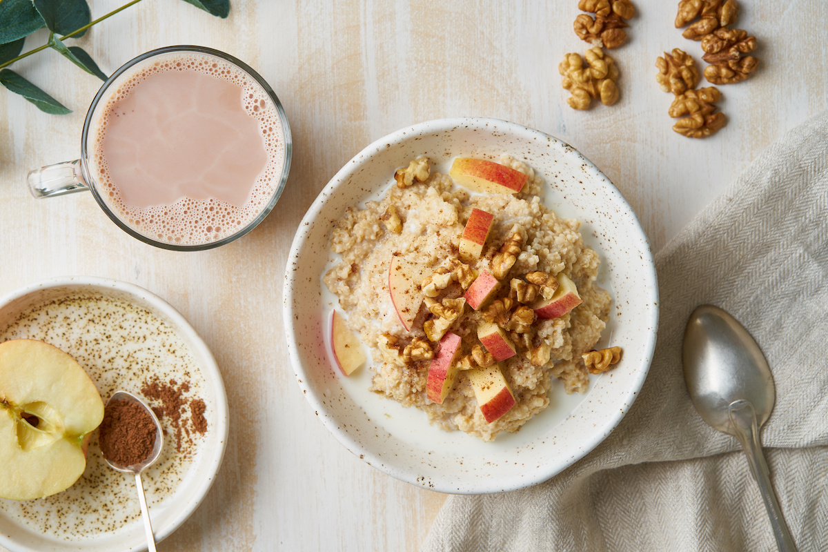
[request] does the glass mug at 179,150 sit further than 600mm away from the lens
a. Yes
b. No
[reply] b
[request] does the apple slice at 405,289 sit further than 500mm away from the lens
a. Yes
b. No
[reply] b
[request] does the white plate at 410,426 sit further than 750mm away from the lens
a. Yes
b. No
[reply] b
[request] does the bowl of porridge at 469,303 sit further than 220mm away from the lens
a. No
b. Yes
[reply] b
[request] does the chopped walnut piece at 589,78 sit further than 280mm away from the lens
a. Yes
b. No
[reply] a
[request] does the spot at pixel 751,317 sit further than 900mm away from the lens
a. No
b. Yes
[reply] a
